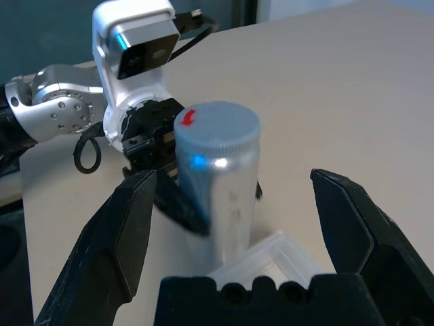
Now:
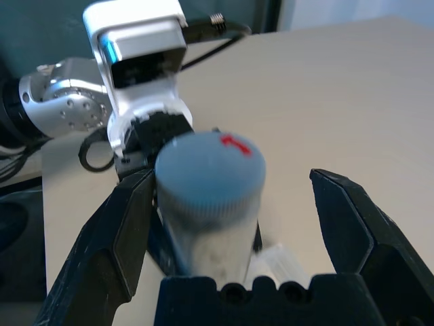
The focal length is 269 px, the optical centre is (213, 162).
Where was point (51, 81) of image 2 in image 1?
[39, 87]
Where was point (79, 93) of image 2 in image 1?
[68, 95]
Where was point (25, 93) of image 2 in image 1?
[13, 97]
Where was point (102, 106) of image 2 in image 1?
[89, 106]
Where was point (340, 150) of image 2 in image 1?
[329, 134]
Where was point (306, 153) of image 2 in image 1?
[297, 141]
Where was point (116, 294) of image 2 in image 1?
on the gripper
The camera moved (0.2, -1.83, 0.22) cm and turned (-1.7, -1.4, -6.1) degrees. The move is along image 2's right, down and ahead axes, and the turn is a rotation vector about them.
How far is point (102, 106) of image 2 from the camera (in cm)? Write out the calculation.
In image 1: (89, 106)
Lens distortion: small
With the camera's turn undone = (89, 106) rotated by (1.7, 1.4, 6.1) degrees = (103, 86)
Shift in y = 86 - 106 = -20 px
Pixels from centre = 86 - 162 = -76 px
Depth = (focal length * move down - pixels from centre * move ahead) / shift = (269 * (-1.83) - (-76) * 0.22) / (-20) = (-492.27 - (-16.72)) / (-20) = -475.55 / (-20) = 23.8 cm
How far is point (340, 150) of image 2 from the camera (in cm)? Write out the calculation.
In image 1: (329, 134)
Lens distortion: small
With the camera's turn undone = (329, 134) rotated by (1.7, 1.4, 6.1) degrees = (340, 139)
Shift in y = 139 - 150 = -11 px
Pixels from centre = 139 - 162 = -23 px
Depth = (focal length * move down - pixels from centre * move ahead) / shift = (269 * (-1.83) - (-23) * 0.22) / (-11) = (-492.27 - (-5.06)) / (-11) = -487.21 / (-11) = 44.3 cm
